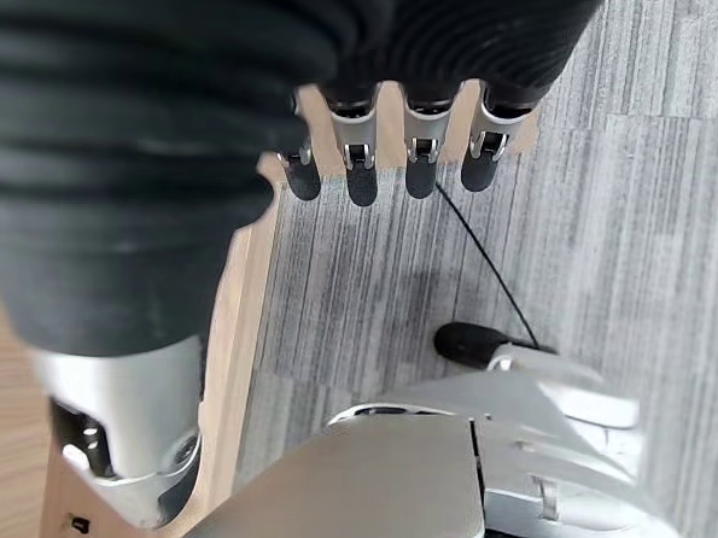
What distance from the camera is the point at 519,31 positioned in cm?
6.9

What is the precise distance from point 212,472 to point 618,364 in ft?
1.898

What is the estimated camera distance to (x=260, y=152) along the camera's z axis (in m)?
0.066

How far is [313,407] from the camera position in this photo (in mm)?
580

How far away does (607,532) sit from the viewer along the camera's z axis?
85 mm

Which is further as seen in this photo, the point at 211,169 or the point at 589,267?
the point at 589,267

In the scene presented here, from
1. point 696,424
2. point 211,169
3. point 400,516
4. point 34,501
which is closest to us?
point 211,169

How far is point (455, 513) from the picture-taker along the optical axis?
0.262 ft

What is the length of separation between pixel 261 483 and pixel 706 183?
621 mm

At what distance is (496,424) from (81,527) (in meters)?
0.756

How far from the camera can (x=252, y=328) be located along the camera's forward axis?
0.596 meters

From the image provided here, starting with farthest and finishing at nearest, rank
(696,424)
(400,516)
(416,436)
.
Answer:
(696,424), (416,436), (400,516)

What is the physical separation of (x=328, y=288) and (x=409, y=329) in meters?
0.139

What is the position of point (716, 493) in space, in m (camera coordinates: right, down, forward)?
(0.432, 0.272, 0.453)

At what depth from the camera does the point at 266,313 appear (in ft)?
2.015

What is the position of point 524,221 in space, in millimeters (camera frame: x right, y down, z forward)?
(225, -65, 530)

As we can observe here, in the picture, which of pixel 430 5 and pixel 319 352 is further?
pixel 319 352

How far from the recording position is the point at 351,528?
77 millimetres

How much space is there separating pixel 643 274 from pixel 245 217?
1.874 feet

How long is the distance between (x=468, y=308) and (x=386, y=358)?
0.457 ft

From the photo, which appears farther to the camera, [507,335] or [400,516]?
[507,335]

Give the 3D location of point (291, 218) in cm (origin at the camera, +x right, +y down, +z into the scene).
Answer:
(-11.1, -8.1, 61.6)

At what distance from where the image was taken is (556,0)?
0.063 metres
